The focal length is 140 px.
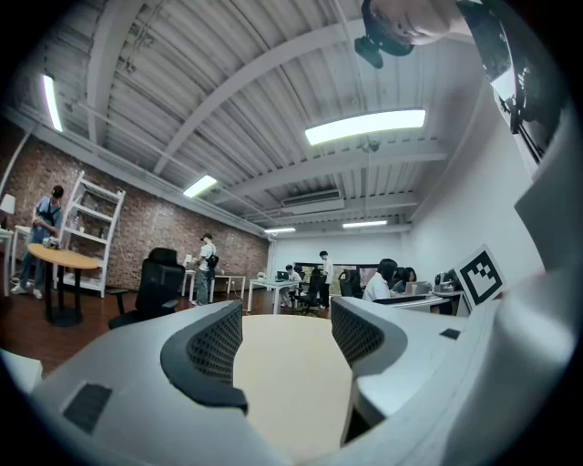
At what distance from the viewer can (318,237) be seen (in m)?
5.432

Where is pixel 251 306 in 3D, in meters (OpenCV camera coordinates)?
(-0.948, 2.026, 3.230)

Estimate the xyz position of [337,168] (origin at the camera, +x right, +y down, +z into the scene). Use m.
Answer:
(0.805, -0.983, 2.086)

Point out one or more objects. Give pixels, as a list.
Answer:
- round tabletop [291,383]

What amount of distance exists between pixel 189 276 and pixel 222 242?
4.957 ft

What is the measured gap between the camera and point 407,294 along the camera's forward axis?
1.411 metres

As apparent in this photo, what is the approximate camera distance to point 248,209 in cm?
445.1

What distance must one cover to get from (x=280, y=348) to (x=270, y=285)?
7.612 ft

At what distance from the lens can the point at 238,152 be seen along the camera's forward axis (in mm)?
2219

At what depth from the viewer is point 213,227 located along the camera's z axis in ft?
13.301

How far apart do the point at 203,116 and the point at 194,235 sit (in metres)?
3.182

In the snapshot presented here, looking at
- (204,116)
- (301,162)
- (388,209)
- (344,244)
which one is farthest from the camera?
(344,244)

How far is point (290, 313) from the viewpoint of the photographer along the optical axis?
300.0 cm

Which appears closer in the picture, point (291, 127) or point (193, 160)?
point (291, 127)

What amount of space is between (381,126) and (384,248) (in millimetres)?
4568

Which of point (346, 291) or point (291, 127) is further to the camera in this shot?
point (291, 127)

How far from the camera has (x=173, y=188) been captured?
8.721ft

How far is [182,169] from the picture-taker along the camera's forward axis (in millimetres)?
2451
